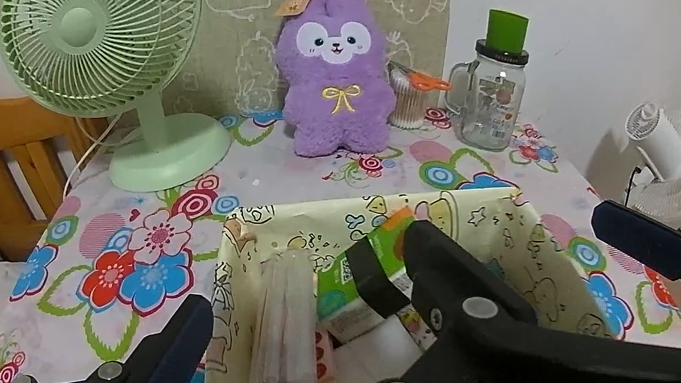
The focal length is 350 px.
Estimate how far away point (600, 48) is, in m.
0.490
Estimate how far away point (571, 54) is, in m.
0.501
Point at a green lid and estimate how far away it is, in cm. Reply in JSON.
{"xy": [507, 33], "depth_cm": 35.0}
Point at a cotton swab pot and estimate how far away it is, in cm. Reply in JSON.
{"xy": [411, 97], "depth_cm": 45.1}
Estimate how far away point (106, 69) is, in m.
0.243
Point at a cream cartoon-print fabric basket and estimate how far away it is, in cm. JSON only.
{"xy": [446, 202], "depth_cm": 21.4}
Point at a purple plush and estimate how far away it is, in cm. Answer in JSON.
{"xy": [337, 85], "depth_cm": 38.6}
